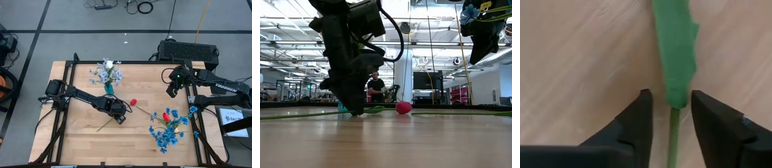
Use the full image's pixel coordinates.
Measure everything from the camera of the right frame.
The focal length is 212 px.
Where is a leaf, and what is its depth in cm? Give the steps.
Location: (672, 44)
Endpoints: (655, 28), (693, 21)
Size in pixels = sqrt((693 - 655)^2 + (28 - 21)^2) = 39 px
Actual size ≈ 1.8 cm
Depth = focal length * actual size / size in pixels = 212 * 1.8 / 39 = 9.8 cm
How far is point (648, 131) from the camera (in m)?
0.083
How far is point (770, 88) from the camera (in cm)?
12.0
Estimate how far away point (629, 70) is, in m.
0.105
